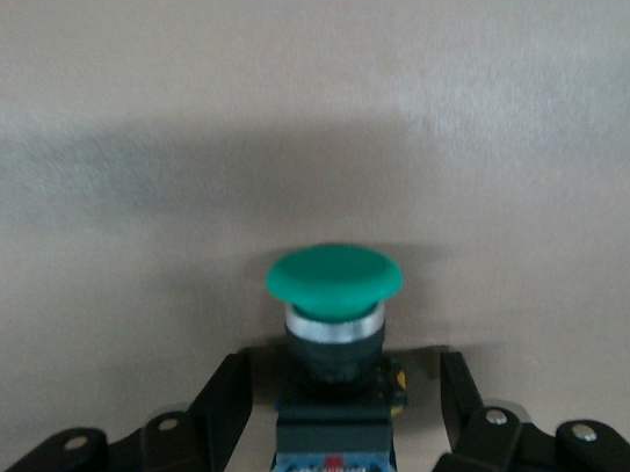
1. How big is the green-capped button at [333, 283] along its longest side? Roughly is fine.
40 mm
